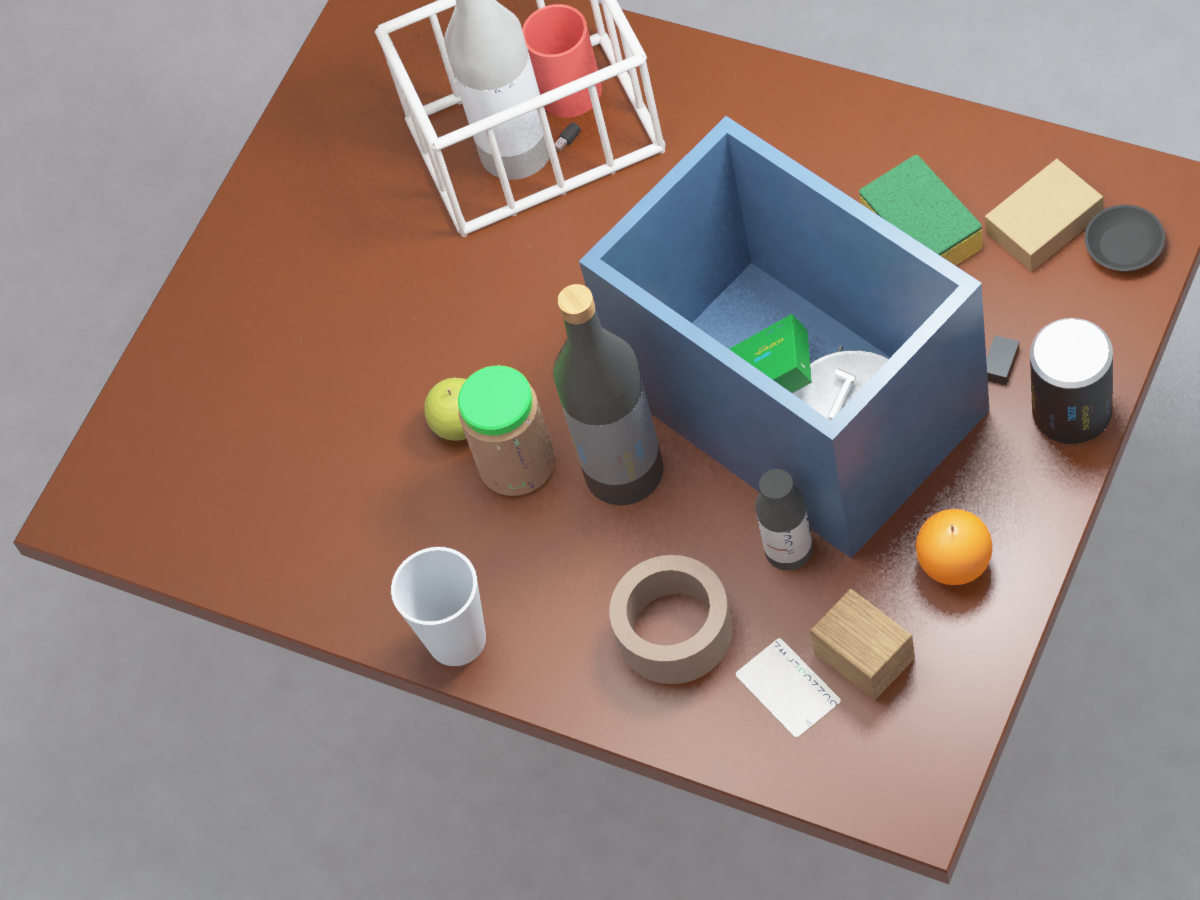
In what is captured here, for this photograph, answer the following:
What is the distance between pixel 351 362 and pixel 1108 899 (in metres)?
1.061

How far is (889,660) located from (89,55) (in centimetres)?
191.1

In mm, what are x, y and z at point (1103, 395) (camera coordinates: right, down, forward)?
(456, -49, 2657)

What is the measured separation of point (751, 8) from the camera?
3935mm

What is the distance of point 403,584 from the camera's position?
8.661 feet

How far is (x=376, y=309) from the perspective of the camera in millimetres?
2906

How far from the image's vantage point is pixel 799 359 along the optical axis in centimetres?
271.8

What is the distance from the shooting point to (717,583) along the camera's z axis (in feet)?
8.676

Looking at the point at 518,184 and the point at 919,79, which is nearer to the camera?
the point at 518,184

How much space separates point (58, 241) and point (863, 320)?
4.947ft

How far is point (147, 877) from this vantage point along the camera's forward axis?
135.05 inches

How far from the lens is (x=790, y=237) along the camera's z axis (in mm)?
2750

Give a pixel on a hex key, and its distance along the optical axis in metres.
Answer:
(842, 391), 2.756 metres

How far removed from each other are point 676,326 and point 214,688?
1.167 metres

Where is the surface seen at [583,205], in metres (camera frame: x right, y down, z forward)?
(-0.017, -0.245, 2.932)

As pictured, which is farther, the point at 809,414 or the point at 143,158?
the point at 143,158

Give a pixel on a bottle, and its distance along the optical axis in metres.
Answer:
(783,521), 2.617 metres

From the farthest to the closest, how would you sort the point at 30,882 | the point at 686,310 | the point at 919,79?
the point at 919,79
the point at 30,882
the point at 686,310

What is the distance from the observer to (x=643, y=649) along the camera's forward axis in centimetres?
262.3
